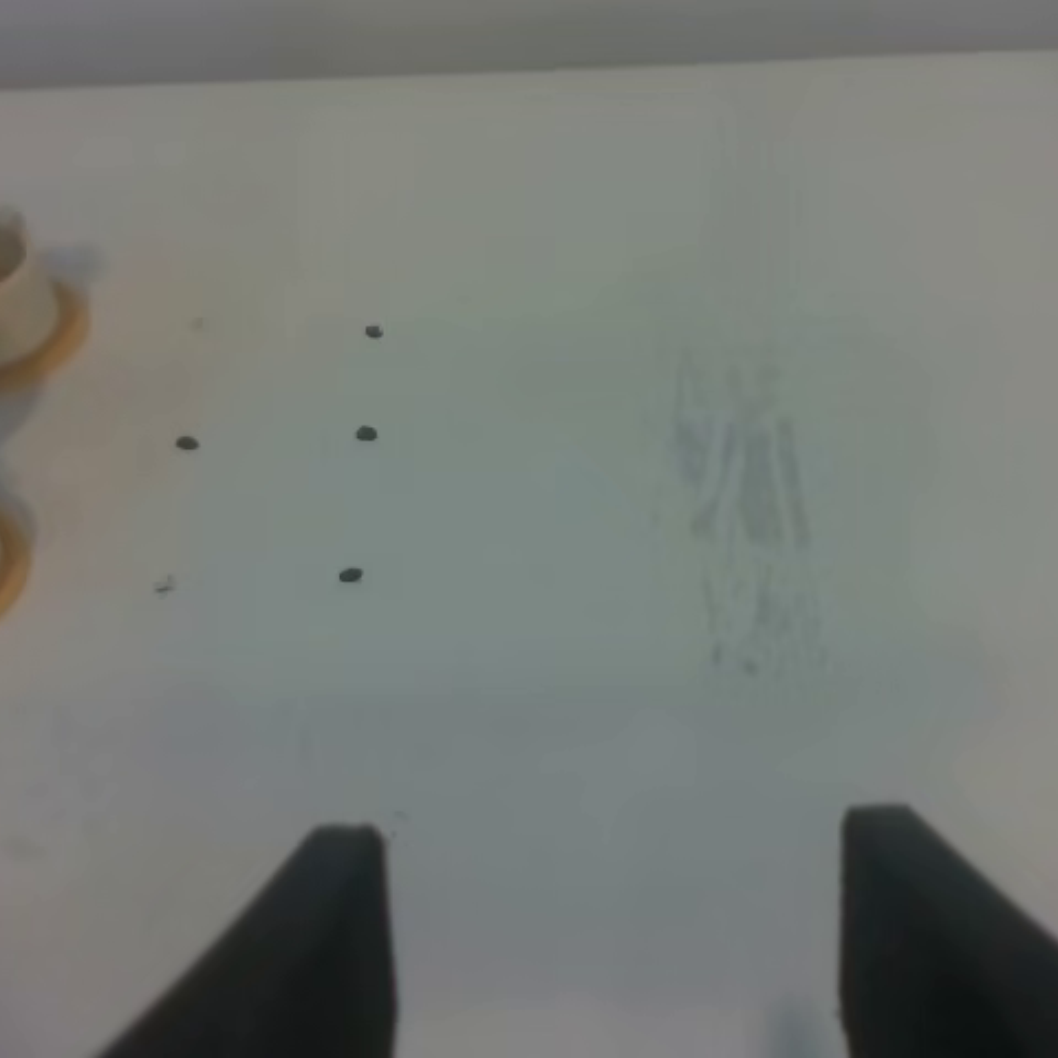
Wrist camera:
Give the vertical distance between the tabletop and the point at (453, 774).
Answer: 0.0 in
